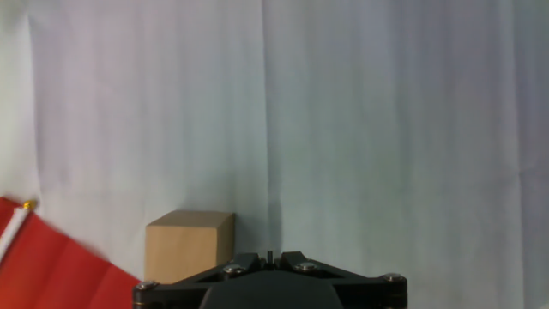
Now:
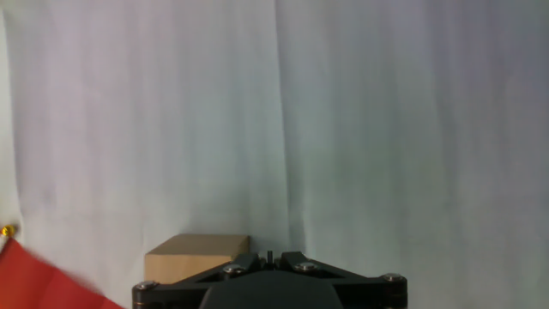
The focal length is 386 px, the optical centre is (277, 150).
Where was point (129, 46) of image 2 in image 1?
[134, 49]
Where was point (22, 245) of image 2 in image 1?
[41, 217]
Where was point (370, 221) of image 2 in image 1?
[336, 203]
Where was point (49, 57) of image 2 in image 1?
[65, 56]
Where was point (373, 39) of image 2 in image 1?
[343, 50]
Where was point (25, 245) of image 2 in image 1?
[43, 217]
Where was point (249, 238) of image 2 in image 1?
[234, 215]
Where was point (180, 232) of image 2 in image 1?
[176, 209]
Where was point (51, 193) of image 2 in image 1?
[65, 173]
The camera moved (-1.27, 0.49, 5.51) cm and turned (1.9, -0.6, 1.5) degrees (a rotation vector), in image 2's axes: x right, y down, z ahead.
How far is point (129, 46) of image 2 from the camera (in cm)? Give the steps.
In image 1: (134, 49)
Lens distortion: small
Without the rotation = (134, 49) rotated by (-1.9, 0.6, -1.5) degrees = (137, 67)
Disparity in y = 67 − 46 = 21 px
Pixels from centre = 67 − 150 = -83 px
Depth = (focal length × move down − pixels from centre × move ahead) ÷ disparity = (386 × 0.49 − (-83) × 5.51) ÷ 21 = (189.14 − (-457.33)) ÷ 21 = 646.47 ÷ 21 = 30.8 cm
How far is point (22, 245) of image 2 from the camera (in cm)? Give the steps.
In image 1: (41, 217)
Lens distortion: small
Without the rotation = (41, 217) rotated by (-1.9, 0.6, -1.5) degrees = (47, 236)
Disparity in x = 47 − 22 = 25 px
Pixels from centre = 47 − 277 = -230 px
Depth = (focal length × move right − pixels from centre × move ahead) ÷ disparity = (386 × (-1.27) − (-230) × 5.51) ÷ 25 = (-490.22 − (-1267.3)) ÷ 25 = 777.08 ÷ 25 = 31.1 cm
